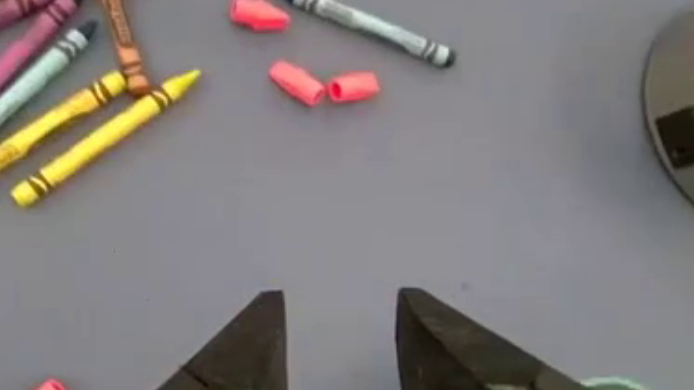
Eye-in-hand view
[request] Compared to point (410, 309), how much farther from the lens is point (659, 181)?
1) 0.233 m
2) 0.440 m
3) 0.829 m
4) 1.562 m
[reply] 1
[request] what depth is point (507, 155) at
1) 0.436 m
2) 0.214 m
3) 0.150 m
4) 0.306 m
[reply] 4
[request] Check whether the distance from the camera to point (668, 58) exceeds 0.2 m.
1) No
2) Yes
[reply] 2
[request] Which sits in front relative to the camera, point (540, 62) or point (294, 192)?
1) point (540, 62)
2) point (294, 192)
[reply] 2
[request] What is the distance between the camera and point (648, 353)?
1) 0.311 m
2) 0.097 m
3) 0.558 m
4) 0.173 m
[reply] 1
[request] Can you measure point (659, 181) to point (668, 58)?
1) 0.022 m
2) 0.062 m
3) 0.013 m
4) 0.037 m
[reply] 2
